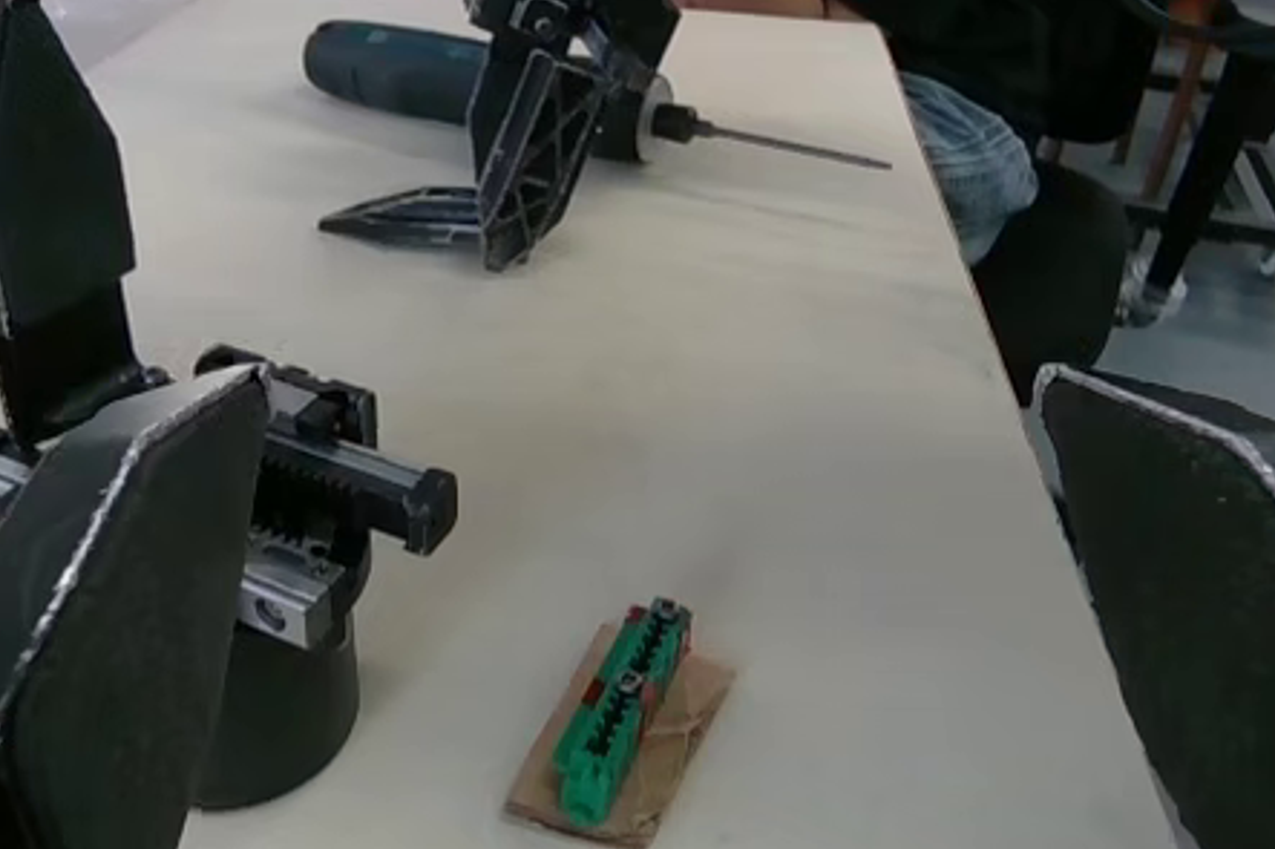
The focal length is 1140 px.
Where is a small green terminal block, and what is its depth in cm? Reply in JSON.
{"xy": [600, 746], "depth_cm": 21.0}
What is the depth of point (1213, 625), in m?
0.076
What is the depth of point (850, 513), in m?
0.288
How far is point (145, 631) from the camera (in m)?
0.072
